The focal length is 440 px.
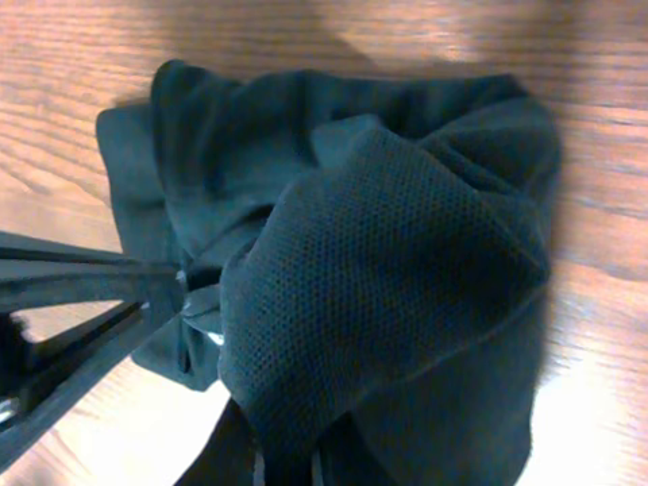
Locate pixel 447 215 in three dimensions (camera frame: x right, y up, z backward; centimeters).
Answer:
(2.5, 0.6, -9.0)

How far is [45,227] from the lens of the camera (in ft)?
1.11

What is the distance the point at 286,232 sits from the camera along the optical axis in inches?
3.50

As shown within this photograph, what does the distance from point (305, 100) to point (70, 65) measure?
195 mm

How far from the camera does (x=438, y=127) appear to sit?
196mm

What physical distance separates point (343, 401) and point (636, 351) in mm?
174

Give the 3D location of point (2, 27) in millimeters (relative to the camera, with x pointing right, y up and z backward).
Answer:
(-249, 167, -316)

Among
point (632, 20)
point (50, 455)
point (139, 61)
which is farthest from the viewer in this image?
point (50, 455)

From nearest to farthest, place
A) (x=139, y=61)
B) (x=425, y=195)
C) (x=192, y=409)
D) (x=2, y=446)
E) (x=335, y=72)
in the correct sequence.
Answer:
1. (x=425, y=195)
2. (x=2, y=446)
3. (x=335, y=72)
4. (x=139, y=61)
5. (x=192, y=409)

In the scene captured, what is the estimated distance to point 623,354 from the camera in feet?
0.65

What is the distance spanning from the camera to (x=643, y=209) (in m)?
0.19

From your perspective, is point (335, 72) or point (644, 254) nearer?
point (644, 254)

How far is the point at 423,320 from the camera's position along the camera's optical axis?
0.299 ft

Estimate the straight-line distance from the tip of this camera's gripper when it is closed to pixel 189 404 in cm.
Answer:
24.7

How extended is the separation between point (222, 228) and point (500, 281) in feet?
0.56

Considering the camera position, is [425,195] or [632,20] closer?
[425,195]

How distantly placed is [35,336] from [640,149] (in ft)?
1.46

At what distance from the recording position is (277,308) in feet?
0.27

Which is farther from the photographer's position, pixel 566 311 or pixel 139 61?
pixel 139 61

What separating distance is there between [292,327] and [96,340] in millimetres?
90

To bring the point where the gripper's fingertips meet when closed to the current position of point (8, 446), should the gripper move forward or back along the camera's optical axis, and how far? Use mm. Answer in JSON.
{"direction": "forward", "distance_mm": 23}

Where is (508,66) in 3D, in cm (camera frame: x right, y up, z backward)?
(7.9, 7.6, -19.4)

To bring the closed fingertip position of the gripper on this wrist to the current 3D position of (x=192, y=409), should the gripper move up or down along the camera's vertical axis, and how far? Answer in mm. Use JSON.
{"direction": "down", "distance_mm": 86}

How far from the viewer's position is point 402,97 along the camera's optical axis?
0.20m

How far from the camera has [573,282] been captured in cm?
20.1

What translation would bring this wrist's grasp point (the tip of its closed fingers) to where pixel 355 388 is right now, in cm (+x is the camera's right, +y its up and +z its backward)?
(1.4, 0.7, 1.1)

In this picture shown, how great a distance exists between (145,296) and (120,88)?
20.1 centimetres
